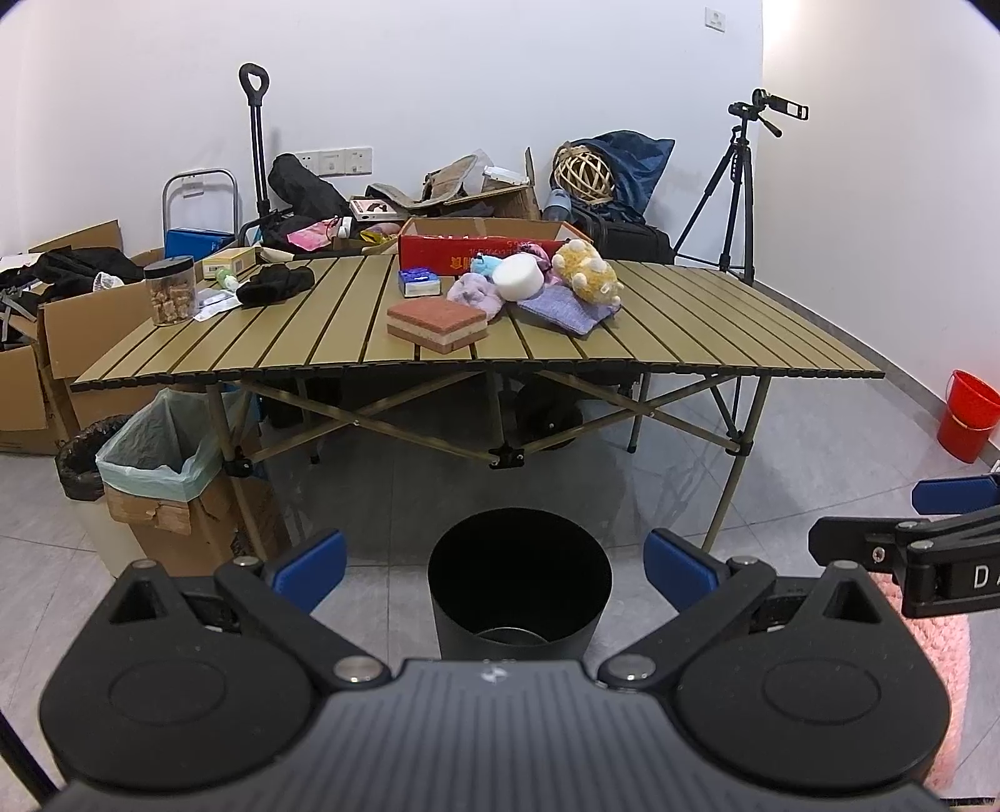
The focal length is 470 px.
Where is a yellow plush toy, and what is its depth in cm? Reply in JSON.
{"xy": [588, 270], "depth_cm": 54.8}
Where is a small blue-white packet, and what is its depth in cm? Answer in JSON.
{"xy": [420, 282], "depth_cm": 66.0}
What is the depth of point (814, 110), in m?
1.797
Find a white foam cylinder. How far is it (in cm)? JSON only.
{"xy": [517, 277], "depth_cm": 56.4}
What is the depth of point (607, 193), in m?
1.283
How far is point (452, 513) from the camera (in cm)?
100.1
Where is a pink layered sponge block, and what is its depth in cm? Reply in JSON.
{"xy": [438, 325], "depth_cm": 49.0}
